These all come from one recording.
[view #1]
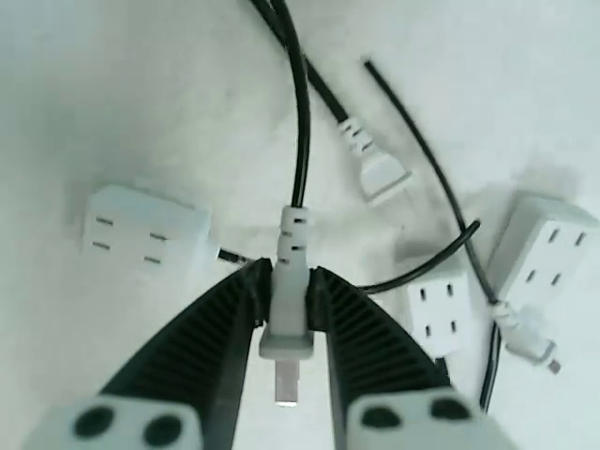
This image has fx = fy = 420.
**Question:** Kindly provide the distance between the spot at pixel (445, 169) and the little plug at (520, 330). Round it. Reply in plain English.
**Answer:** It's about 3 inches.

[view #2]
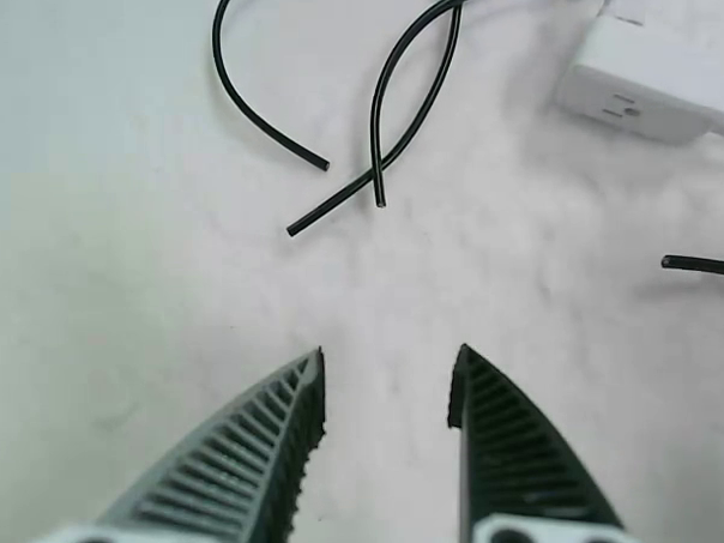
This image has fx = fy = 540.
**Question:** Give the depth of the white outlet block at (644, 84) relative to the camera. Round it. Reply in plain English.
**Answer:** Its depth is about 6 inches.

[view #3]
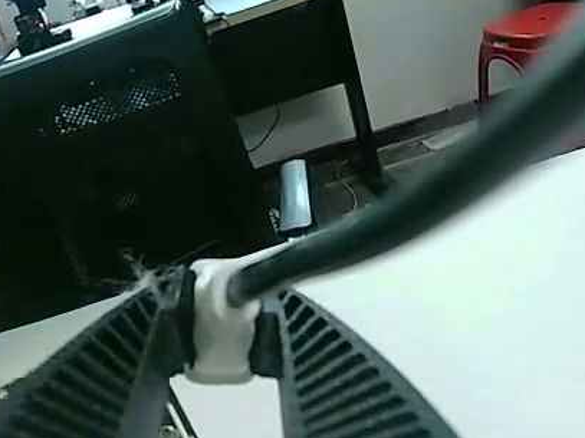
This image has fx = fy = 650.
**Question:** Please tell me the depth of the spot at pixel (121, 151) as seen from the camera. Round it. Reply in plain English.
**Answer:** Close to 22 inches.

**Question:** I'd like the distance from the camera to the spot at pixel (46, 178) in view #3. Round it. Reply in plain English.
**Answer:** The depth is 22 inches.

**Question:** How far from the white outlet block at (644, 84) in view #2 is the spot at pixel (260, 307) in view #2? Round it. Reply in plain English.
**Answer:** About 6 inches, straight-line.

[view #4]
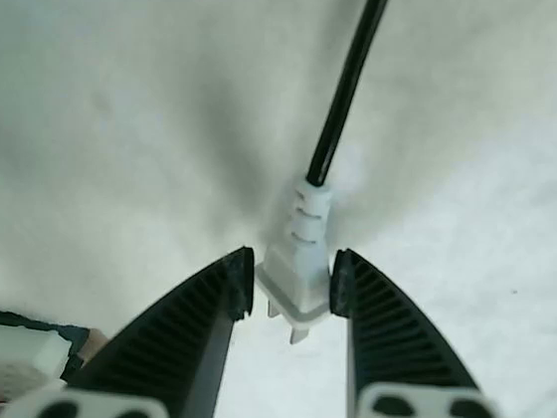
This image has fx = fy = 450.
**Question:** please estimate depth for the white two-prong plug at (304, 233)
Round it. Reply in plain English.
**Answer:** 5 inches from the camera.

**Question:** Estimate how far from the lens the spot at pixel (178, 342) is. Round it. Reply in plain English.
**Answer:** I'd say 4 inches.

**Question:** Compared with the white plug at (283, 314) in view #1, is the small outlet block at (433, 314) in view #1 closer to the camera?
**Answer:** nope

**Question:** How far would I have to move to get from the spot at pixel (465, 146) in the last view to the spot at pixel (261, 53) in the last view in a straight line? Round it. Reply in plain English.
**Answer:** Looks like 2 inches.

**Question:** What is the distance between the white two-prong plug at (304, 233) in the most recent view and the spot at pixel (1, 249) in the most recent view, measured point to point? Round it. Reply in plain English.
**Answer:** 4 inches or so.

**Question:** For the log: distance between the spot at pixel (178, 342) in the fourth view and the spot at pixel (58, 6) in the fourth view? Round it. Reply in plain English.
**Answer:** Around 3 inches, point to point.

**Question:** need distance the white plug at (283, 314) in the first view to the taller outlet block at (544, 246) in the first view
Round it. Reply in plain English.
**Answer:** My estimate is 5 inches.

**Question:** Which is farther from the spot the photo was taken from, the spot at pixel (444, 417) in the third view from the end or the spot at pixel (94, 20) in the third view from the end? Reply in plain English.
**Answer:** The more distant is the spot at pixel (94, 20) in the third view from the end.

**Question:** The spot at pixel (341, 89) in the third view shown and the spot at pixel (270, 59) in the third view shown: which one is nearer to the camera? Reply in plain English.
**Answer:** It looks like the spot at pixel (270, 59) in the third view shown is nearer.

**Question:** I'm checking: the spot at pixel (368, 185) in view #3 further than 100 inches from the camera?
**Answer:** nope

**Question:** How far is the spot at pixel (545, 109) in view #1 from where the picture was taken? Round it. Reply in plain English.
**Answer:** 7 inches from the camera.

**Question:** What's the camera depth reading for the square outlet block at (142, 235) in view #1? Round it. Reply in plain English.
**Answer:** 8 inches or so.

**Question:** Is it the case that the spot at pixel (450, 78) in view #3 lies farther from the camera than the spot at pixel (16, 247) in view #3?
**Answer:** yep

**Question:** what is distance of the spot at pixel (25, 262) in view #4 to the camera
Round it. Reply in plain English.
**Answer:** That's 6 inches.

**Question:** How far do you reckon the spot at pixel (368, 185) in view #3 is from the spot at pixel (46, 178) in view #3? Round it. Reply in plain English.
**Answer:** About 55 inches, straight-line.

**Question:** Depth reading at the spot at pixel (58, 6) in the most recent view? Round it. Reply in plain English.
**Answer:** Somewhere near 4 inches.

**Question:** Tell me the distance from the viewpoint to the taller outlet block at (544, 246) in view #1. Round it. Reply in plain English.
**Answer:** I'd say 7 inches.

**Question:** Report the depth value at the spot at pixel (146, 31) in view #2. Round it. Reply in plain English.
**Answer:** 10 inches from the camera.

